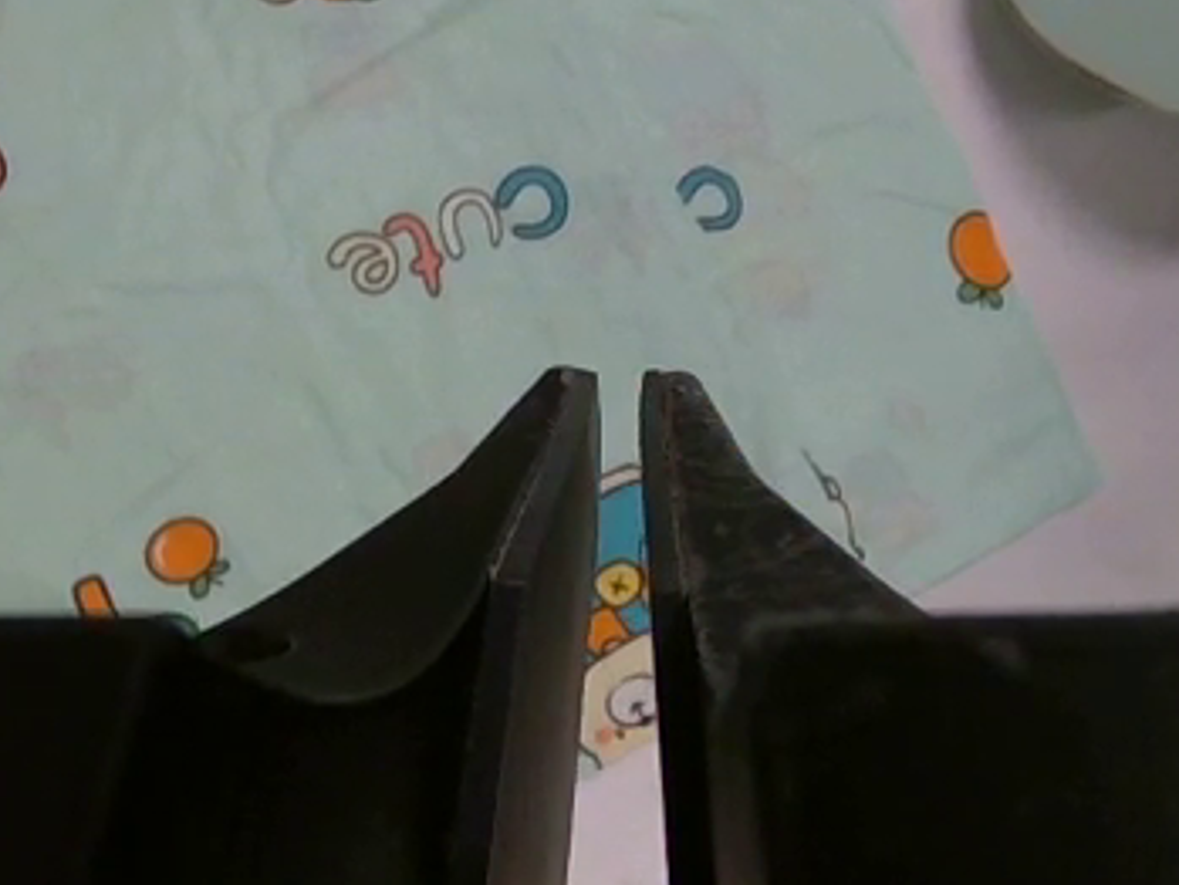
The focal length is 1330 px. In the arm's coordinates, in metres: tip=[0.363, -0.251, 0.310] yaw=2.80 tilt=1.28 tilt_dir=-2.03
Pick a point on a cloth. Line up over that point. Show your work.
Cloth: at (82, 221)
Spot straight below the gripper: (280, 620)
Gap right in the picture: about -0.074 m
Gap up in the picture: about 0.119 m
Picture right, in the arm's axes = (cos(yaw), sin(yaw)) = (cos(2.80), sin(2.80)) = (-0.942, 0.335)
Picture up, in the arm's axes = (-sin(yaw), cos(yaw)) = (-0.335, -0.942)
Move = gap right * picture right + gap up * picture up = -0.074 * (-0.942, 0.335) + 0.119 * (-0.335, -0.942) = (0.030, -0.137) m
New position = tip + move = (0.363, -0.251) + (0.030, -0.137) = (0.393, -0.388) m
Distance to move = sqrt(0.030^2 + (-0.137)^2) = 0.140 m
Already lined up (within 0.02 m)? 0.140 >= 0.02, so no
